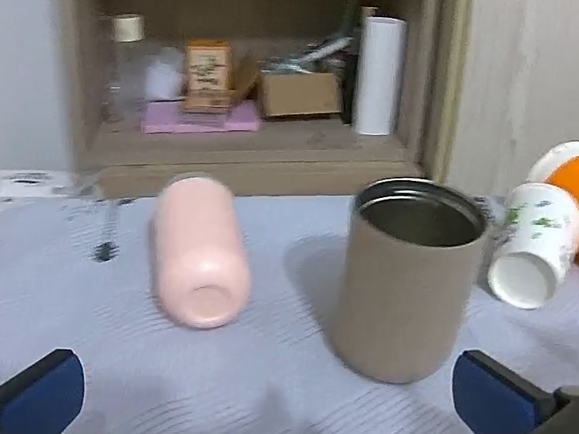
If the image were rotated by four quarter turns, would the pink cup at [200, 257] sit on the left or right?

Left

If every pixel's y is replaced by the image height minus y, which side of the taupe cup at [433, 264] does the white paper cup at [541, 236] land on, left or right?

Right

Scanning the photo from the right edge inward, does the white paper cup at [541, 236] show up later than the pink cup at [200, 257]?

No

